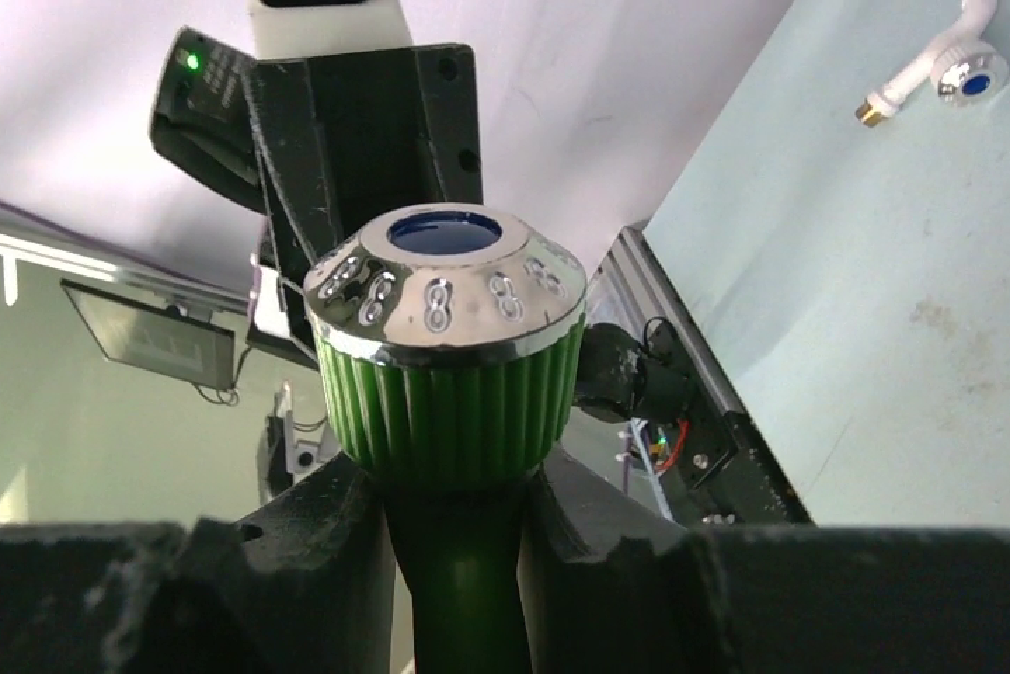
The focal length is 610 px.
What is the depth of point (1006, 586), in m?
0.031
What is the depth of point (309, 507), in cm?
8.3
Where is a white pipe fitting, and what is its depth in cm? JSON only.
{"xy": [958, 62], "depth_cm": 41.4}
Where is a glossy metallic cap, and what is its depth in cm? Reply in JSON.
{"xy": [446, 291], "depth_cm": 7.1}
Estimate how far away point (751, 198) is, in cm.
63.5
